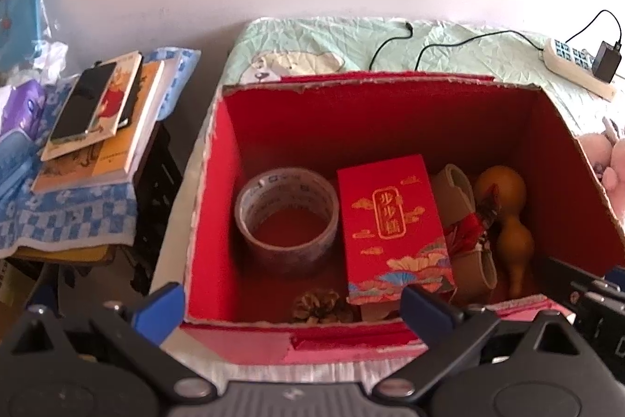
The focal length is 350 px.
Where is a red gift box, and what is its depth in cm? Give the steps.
Pixel: (392, 230)
Endpoints: (344, 238), (440, 222)
Apparent size = √((440 - 344)² + (238 - 222)²) = 97 px
Physical size ≈ 7.9 cm
Depth = focal length × physical size / apparent size = 350 × 7.9 / 97 = 28.5 cm
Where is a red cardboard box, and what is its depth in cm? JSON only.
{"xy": [325, 127], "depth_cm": 30.0}
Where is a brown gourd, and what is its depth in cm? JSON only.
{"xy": [514, 247], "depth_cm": 27.0}
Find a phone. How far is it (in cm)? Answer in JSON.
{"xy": [79, 108], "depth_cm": 44.2}
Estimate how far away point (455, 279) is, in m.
0.263
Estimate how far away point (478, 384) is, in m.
0.056
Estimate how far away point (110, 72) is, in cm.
48.3
